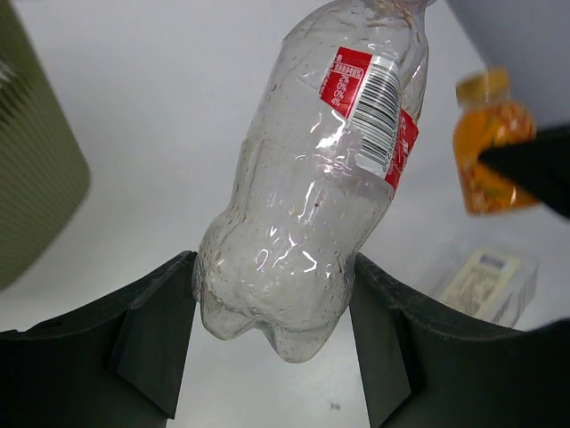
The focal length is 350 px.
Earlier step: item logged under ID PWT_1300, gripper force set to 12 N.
Compared with the red-label bottle at (x=325, y=169), is pixel (x=492, y=191) farther from the camera?
yep
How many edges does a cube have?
12 edges
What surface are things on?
They are on a plain, light-coloured surface.
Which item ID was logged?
PWT_1300
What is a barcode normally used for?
Scanning to identify a product
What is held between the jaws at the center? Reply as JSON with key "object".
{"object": "clear plastic bottle"}
